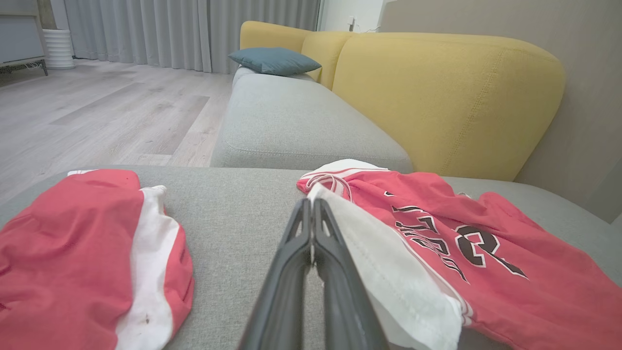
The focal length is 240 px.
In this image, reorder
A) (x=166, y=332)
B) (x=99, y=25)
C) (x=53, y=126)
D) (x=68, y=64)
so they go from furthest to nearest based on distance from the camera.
(x=99, y=25)
(x=68, y=64)
(x=53, y=126)
(x=166, y=332)

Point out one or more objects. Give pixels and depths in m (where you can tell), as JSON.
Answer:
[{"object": "sleeve", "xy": [388, 262]}, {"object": "blue pillow", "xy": [275, 61], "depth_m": 1.508}, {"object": "yellow backrest", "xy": [438, 93], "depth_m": 0.668}]

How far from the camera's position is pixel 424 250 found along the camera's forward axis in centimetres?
25.2

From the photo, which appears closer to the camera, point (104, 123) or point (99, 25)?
point (104, 123)

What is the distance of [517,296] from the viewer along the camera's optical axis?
0.726 feet

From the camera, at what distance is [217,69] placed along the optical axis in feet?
10.664

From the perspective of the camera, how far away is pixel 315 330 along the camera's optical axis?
0.616 ft

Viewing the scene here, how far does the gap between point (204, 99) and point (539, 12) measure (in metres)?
2.154

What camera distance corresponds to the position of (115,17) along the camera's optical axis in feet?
8.886

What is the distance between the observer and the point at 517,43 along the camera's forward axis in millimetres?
546

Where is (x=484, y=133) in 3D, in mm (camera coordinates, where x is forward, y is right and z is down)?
(599, 446, -131)

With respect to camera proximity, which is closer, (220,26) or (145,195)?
(145,195)

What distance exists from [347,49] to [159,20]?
9.268 feet

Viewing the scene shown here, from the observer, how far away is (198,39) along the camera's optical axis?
2998mm

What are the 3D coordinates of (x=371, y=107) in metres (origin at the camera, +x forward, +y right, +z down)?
(1.027, 0.263, -0.335)

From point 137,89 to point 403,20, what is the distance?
213.6 cm

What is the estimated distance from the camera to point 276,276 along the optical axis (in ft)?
0.216

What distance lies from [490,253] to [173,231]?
0.341 metres
